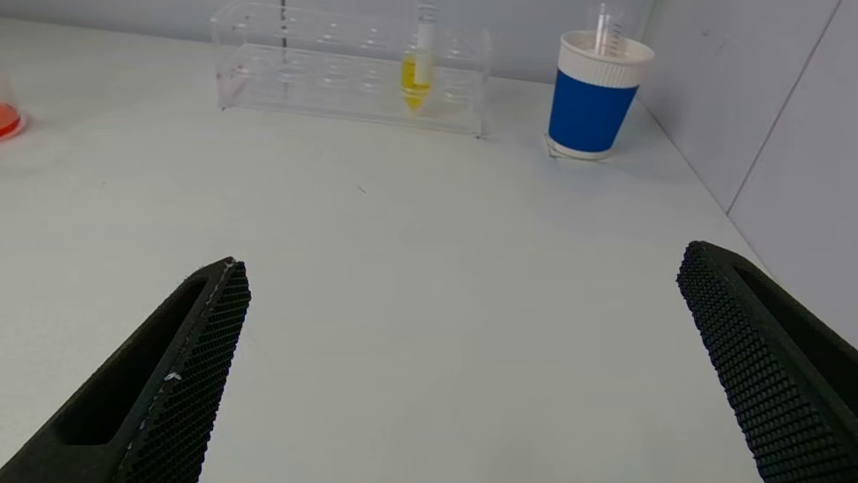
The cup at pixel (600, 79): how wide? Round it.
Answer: around 6 centimetres
